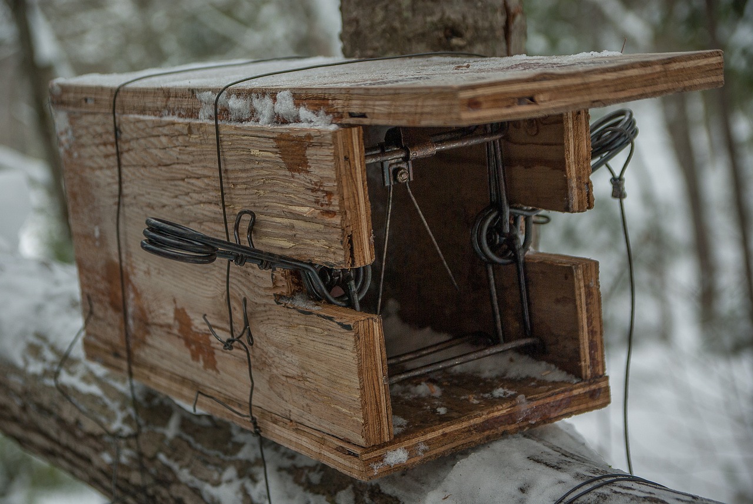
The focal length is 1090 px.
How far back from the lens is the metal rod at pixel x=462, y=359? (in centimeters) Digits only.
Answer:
70
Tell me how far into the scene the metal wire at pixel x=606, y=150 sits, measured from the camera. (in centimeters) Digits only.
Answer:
72
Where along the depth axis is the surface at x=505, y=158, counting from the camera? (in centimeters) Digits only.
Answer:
70
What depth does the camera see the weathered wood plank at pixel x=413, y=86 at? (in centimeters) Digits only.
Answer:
54
